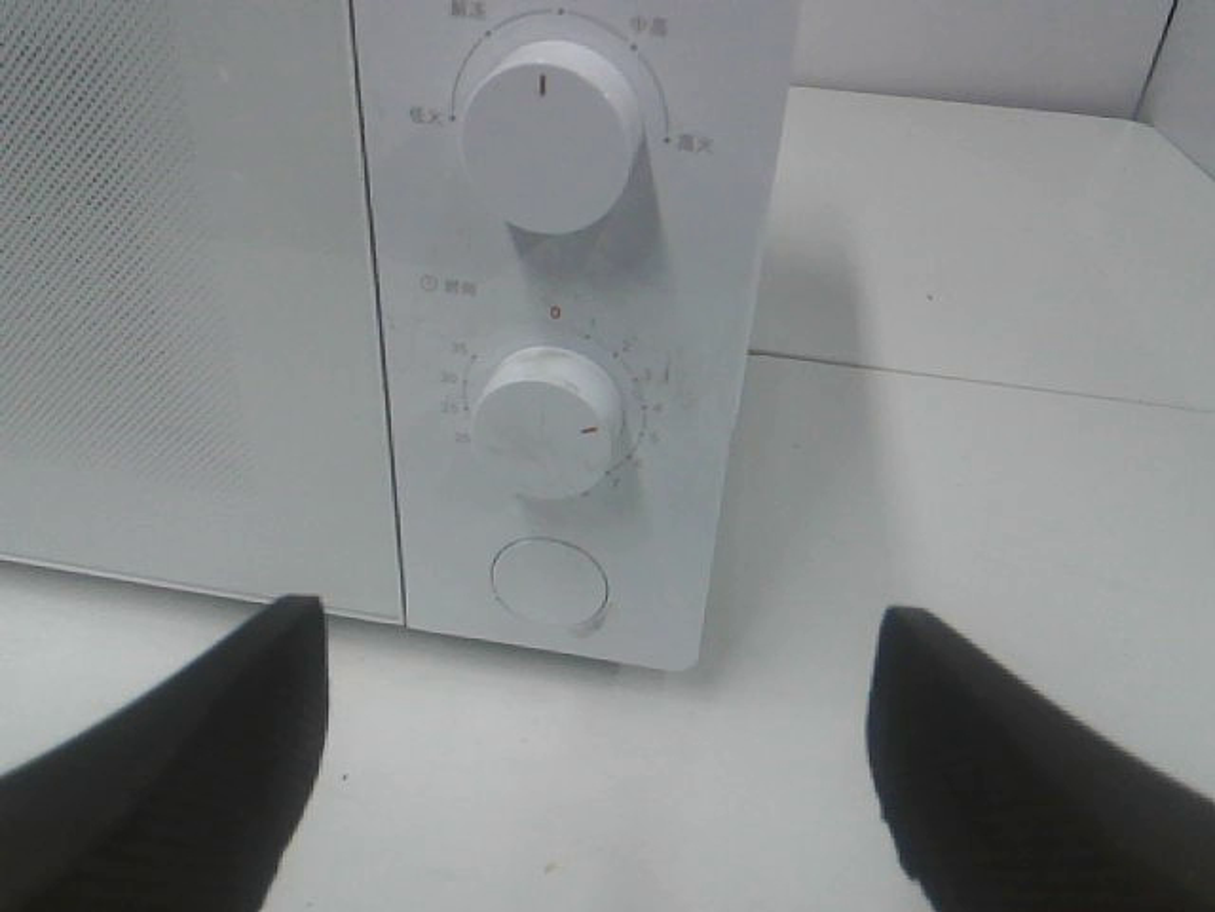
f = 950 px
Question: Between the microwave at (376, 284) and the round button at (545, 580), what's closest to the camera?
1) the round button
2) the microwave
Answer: 2) the microwave

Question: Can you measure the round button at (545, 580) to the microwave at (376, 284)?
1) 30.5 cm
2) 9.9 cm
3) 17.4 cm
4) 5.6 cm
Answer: 2) 9.9 cm

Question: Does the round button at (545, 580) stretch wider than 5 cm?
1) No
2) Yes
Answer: 1) No

